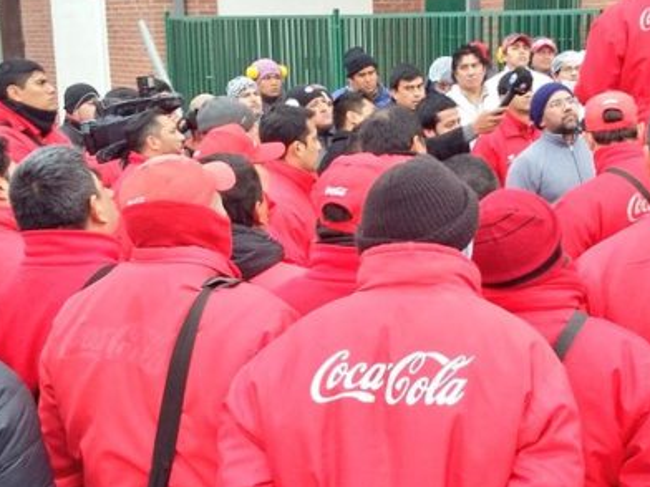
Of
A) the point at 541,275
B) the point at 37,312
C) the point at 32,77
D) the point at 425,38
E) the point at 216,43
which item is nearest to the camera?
the point at 541,275

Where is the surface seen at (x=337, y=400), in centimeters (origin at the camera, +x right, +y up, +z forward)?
(3, -32, 239)

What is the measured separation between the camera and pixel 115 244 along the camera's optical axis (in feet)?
11.8

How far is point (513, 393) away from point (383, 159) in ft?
6.83

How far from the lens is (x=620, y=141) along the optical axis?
483cm

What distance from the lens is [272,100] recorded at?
10320 mm

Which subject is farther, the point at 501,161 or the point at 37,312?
the point at 501,161

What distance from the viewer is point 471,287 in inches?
99.7

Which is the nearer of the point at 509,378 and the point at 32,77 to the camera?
the point at 509,378

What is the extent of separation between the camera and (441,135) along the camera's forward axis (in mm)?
6933

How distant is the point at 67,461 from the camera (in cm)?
313

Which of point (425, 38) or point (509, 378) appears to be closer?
point (509, 378)

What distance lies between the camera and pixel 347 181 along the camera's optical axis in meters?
3.30

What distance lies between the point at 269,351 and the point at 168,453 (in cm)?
47

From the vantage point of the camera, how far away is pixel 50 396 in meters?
3.09

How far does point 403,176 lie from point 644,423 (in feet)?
2.64

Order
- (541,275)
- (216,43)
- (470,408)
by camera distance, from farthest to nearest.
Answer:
(216,43) > (541,275) > (470,408)

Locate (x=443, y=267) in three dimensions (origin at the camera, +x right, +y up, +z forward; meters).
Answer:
(0.25, -0.05, 2.48)

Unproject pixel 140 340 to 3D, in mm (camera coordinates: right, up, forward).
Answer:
(-445, -235, 2906)

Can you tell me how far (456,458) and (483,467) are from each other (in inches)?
2.2

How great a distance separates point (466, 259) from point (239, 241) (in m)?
1.43

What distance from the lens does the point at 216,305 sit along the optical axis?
2.89 meters

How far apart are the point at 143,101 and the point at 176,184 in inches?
154
